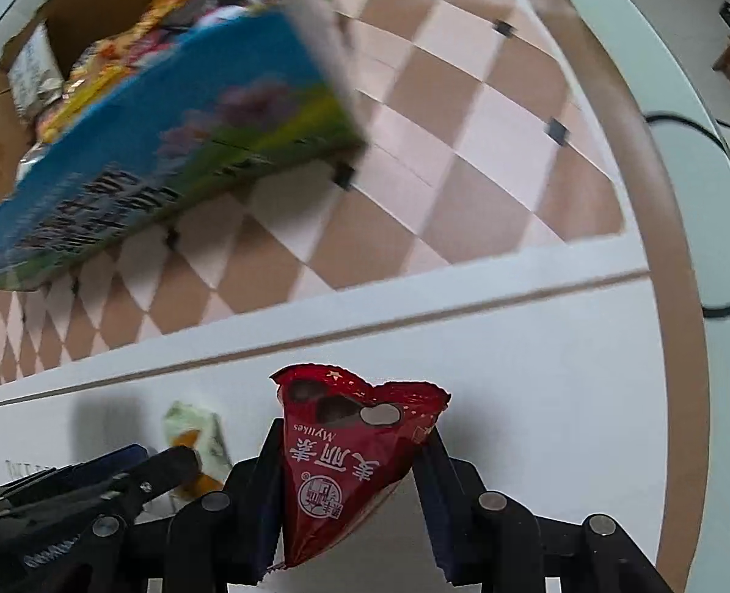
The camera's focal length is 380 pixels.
- depth of the red chocolate packet seen at x=339, y=468: 8.9 centimetres.
- the spot at pixel x=559, y=419 or the spot at pixel x=581, y=555 in front: The spot at pixel x=581, y=555.
- the spot at pixel x=410, y=249 distance from viewpoint: 21.9 centimetres.
- range to the spot at pixel x=504, y=203: 20.6 centimetres.
- the spot at pixel x=504, y=203 ↔ the spot at pixel x=317, y=314 distance: 13.2 centimetres.
